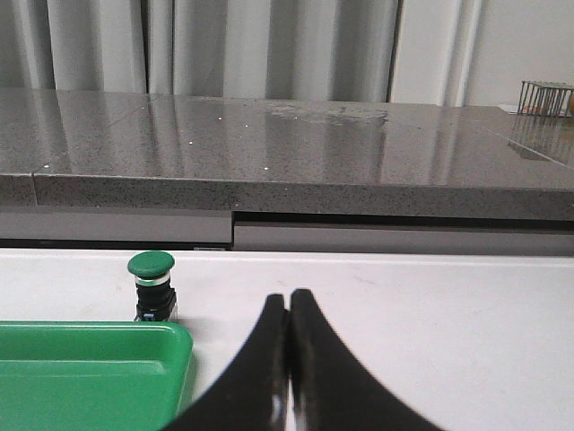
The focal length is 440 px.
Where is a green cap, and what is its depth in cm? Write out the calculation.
Position in the image: (152, 264)
Endpoints: (128, 263), (173, 263)
Size in the image = 173 - 128 = 45 px
Actual size ≈ 3.8 cm
Distance from the camera = focal length × actual size / size in the image = 440 × 3.8 / 45 = 37.2 cm
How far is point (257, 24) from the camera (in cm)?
104.6
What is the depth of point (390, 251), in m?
0.583
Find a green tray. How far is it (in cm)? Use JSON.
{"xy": [74, 376], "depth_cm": 36.4}
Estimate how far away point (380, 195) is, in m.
0.533
